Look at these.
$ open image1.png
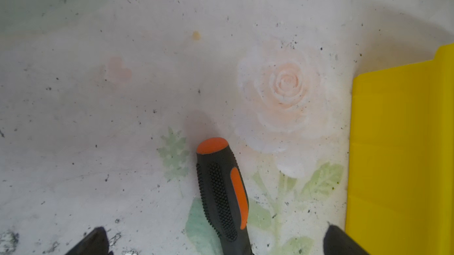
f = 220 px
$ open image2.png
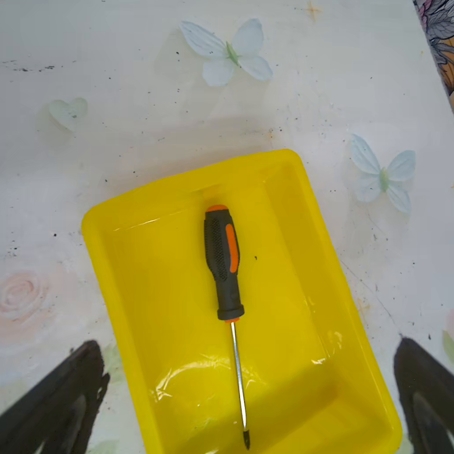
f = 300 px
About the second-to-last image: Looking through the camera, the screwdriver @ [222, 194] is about 0.141 m away.
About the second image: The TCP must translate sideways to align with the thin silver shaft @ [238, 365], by 0.012 m to the left.
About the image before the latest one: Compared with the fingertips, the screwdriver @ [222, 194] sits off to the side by 0.003 m to the right.
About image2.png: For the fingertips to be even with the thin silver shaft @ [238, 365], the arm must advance 0.119 m.
